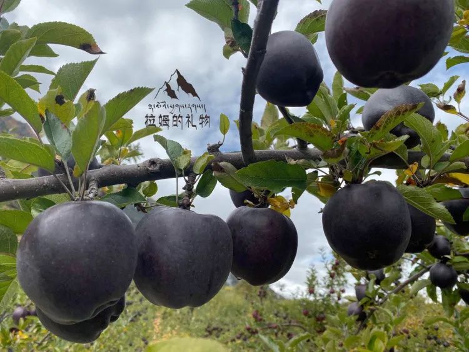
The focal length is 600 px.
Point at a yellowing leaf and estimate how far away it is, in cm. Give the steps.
Location: (57, 105)
Opposite edges: (42, 97), (73, 117)
Span in the image = sqrt((73 - 42)^2 + (117 - 97)^2) = 37 px
True span: about 2.7 cm
Distance = focal length * true span / span in the image = 600 * 2.7 / 37 = 43.8 cm
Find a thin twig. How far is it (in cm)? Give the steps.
Location: (291, 122)
Opposite edges: (279, 105), (304, 149)
Span in the image = sqrt((304 - 279)^2 + (149 - 105)^2) = 51 px
True span: about 4.1 cm
Distance = focal length * true span / span in the image = 600 * 4.1 / 51 = 48.2 cm
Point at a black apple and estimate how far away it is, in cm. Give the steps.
Location: (77, 260)
Opposite edges: (36, 305), (121, 211)
Span in the image = sqrt((121 - 36)^2 + (305 - 211)^2) = 127 px
True span: about 8.0 cm
Distance = focal length * true span / span in the image = 600 * 8.0 / 127 = 37.8 cm
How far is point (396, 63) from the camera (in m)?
0.360
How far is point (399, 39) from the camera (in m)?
0.354
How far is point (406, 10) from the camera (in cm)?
35.0
